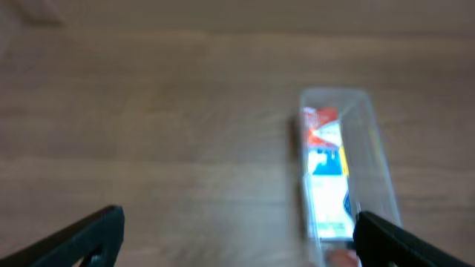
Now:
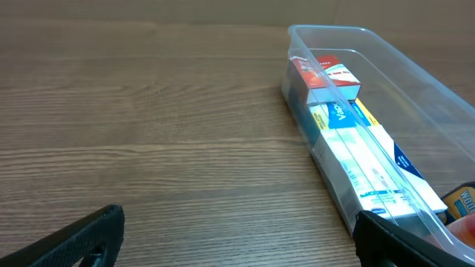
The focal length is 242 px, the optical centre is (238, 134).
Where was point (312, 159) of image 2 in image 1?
[298, 186]
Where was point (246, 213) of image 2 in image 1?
[253, 216]
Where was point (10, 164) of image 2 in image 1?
[136, 172]
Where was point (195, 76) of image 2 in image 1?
[234, 104]
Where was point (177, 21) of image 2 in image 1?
[223, 29]
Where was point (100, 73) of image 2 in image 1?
[170, 98]
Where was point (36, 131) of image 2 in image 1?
[143, 150]
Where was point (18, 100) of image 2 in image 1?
[127, 123]
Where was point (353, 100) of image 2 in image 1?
[338, 148]
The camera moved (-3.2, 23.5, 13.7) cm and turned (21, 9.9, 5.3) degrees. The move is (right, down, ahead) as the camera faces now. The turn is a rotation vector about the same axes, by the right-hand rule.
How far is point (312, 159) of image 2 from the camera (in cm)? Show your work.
In image 1: (298, 186)
Lens distortion: small
With the camera's turn undone = (298, 186) rotated by (-21, -9.9, -5.3) degrees = (270, 283)
Parallax in y = 283 - 159 = 124 px
Pixels from centre = 283 - 134 = 149 px
Depth = (focal length · move down - pixels from centre · move ahead) / parallax = (242 · 23.5 - 149 · 13.7) / 124 = (5687 - 2041.3) / 124 = 3645.7 / 124 = 29.4 cm
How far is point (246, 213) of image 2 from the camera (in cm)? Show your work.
In image 1: (253, 216)
Lens distortion: small
With the camera's turn undone = (253, 216) rotated by (-21, -9.9, -5.3) degrees = (223, 335)
Parallax in y = 335 - 213 = 122 px
Pixels from centre = 335 - 134 = 201 px
Depth = (focal length · move down - pixels from centre · move ahead) / parallax = (242 · 23.5 - 201 · 13.7) / 122 = (5687 - 2753.7) / 122 = 2933.3 / 122 = 24.0 cm
